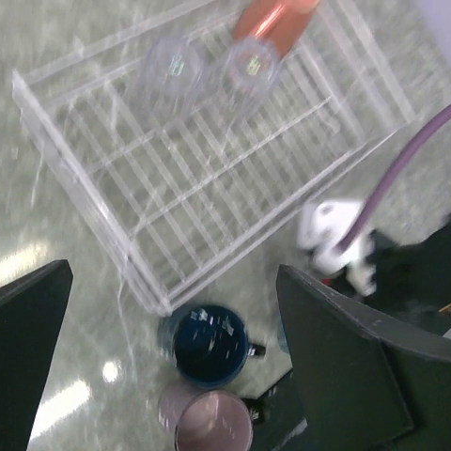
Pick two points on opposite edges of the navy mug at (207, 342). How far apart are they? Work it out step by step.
Actual size ≈ 9.5 cm
Edges: (179, 308), (235, 376)
Apparent size = √((235 - 179)² + (376 - 308)²) = 88 px
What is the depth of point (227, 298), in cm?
49.9
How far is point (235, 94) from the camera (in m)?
0.412
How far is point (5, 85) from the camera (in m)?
0.444
